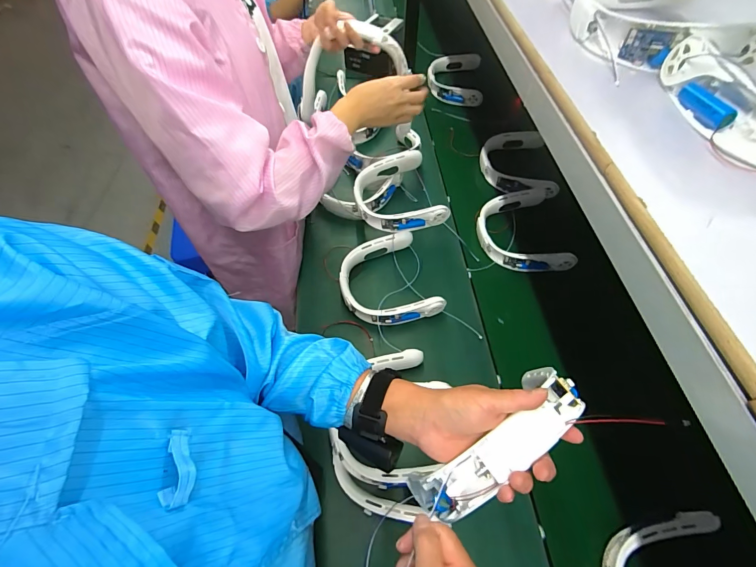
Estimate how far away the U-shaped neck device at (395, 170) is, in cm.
92.5
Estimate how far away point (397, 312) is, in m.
0.816
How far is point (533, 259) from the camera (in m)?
0.889
